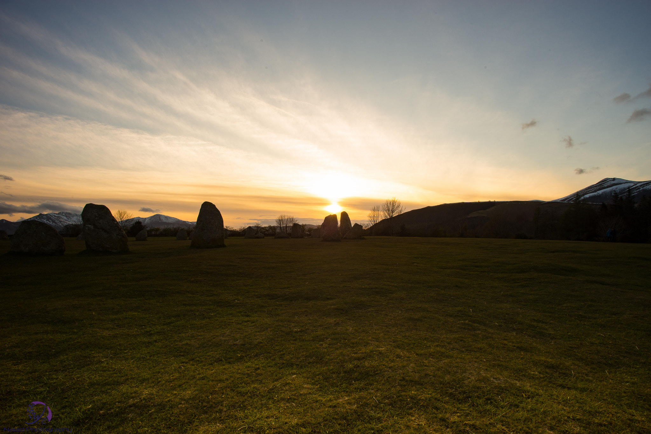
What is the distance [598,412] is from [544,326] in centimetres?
307

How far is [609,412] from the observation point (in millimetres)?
2830

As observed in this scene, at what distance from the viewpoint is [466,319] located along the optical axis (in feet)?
18.8

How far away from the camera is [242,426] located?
2574mm

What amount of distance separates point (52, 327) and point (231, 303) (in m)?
3.18

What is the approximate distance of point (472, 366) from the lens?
12.2ft

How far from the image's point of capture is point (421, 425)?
8.47 ft

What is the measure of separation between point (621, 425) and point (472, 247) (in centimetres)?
1770

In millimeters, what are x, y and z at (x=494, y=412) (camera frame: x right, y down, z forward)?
(1748, 2025, 2797)

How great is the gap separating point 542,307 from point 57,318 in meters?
10.7

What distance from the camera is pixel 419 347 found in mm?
4273

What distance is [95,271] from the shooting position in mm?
9891

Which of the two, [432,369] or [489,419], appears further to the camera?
[432,369]

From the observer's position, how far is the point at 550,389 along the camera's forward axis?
321cm

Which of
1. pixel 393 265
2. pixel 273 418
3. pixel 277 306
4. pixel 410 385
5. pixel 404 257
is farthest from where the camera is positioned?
pixel 404 257

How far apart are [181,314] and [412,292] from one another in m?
5.86

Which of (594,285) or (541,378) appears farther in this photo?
(594,285)

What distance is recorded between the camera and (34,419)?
266 cm

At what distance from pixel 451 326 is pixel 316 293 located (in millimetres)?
3511

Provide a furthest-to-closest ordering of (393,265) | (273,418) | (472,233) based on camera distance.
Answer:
(472,233)
(393,265)
(273,418)

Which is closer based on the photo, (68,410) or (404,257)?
(68,410)

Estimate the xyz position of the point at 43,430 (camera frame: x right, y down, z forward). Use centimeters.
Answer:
(-263, 199, 252)

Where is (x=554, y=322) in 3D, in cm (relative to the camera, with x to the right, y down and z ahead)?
(482, 221, 569)
